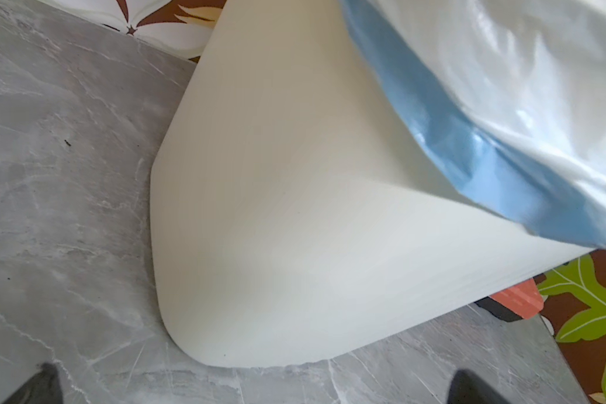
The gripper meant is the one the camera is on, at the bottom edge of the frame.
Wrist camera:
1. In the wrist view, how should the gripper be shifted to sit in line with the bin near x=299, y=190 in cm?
I'd say 2.0 centimeters right and 0.7 centimeters up.
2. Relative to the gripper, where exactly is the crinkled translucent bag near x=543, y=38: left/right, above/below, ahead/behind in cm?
6.5 centimeters right, 7.4 centimeters up and 2.8 centimeters forward from the fingertips.
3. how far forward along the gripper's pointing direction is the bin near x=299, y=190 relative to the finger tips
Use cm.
Still 8.2 centimeters.
